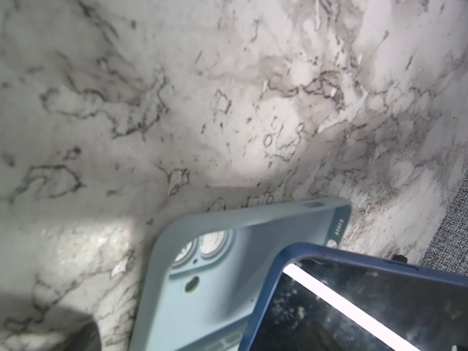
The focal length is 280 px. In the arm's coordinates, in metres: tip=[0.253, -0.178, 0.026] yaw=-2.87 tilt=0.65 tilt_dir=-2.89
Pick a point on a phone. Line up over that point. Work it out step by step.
Phone: at (411, 319)
Where the gripper would land: (163, 299)
Error right in the picture ≈ 0.091 m
Error up in the picture ≈ -0.022 m
Picture right, in the arm's axes = (cos(yaw), sin(yaw)) = (cos(-2.87), sin(-2.87)) = (-0.963, -0.268)
Picture up, in the arm's axes = (-sin(yaw), cos(yaw)) = (0.268, -0.963)
Move = error right * picture right + error up * picture up = 0.091 * (-0.963, -0.268) + (-0.022) * (0.268, -0.963) = (-0.094, -0.003) m
New position = tip + move = (0.253, -0.178) + (-0.094, -0.003) = (0.159, -0.181) m
Length of the move = sqrt((-0.094)^2 + (-0.003)^2) = 0.094 m
Lined up before moving (within 0.02 m)? 0.094 >= 0.02, so no
